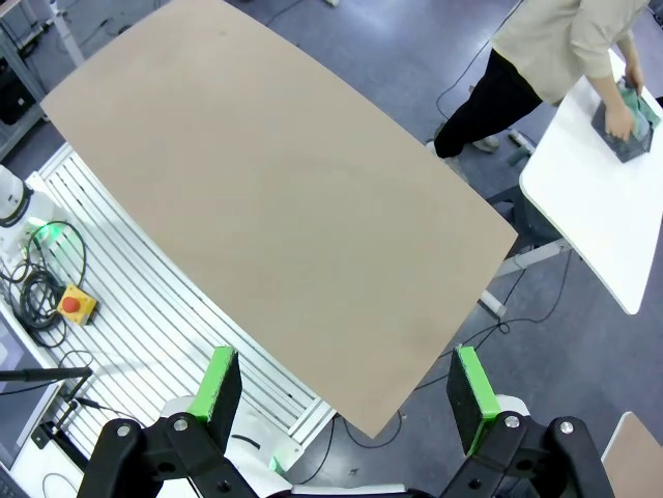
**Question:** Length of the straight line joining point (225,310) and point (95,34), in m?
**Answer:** 2.324

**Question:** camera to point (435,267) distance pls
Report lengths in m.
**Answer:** 0.808

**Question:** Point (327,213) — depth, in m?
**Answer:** 0.797

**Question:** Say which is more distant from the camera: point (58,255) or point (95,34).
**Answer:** point (95,34)

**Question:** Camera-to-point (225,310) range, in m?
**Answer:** 0.717

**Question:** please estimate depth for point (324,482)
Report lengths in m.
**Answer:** 1.483

